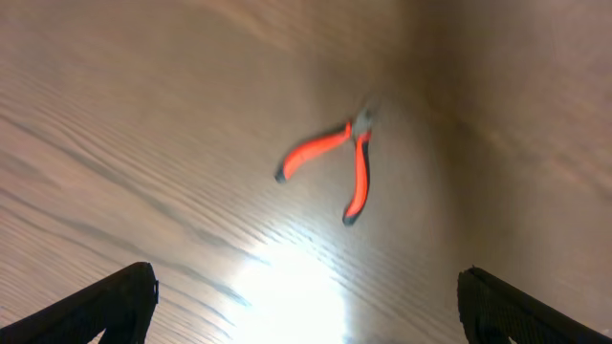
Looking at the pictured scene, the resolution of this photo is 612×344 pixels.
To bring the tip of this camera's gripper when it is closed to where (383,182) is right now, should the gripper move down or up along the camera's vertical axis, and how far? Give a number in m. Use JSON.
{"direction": "up", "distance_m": 0.025}

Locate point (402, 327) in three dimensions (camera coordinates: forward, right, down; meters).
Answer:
(0.285, 0.086, 0.143)

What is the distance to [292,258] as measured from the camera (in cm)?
29.2

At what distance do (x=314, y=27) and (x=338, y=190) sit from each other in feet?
0.497

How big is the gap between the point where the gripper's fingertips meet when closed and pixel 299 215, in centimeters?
19.5

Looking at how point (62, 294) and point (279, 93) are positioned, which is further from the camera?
point (62, 294)

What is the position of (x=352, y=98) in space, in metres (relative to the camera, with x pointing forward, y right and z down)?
(0.282, 0.040, -0.067)

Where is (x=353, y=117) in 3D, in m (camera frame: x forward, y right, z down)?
(0.283, 0.041, -0.050)

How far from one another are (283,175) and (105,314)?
218 millimetres

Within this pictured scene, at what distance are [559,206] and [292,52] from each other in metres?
0.275

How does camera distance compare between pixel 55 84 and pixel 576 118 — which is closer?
pixel 576 118

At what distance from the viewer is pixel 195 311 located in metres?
0.303

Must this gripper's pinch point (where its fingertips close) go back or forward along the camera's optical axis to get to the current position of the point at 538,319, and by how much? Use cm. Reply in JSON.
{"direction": "back", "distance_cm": 3.1}

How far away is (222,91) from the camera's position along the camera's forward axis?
293 millimetres

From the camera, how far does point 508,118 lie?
0.889ft

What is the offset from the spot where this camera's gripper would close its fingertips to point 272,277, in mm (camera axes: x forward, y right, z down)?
(199, -33, 66)

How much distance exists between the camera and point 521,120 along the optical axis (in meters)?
0.270

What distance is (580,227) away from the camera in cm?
26.8

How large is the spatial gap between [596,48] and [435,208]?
0.629 feet

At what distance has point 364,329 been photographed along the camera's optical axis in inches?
11.34

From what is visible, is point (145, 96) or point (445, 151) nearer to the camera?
point (445, 151)

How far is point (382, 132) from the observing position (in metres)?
0.281

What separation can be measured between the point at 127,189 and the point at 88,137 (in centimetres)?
6.7

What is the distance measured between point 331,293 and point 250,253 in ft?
0.279

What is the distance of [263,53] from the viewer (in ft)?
0.947
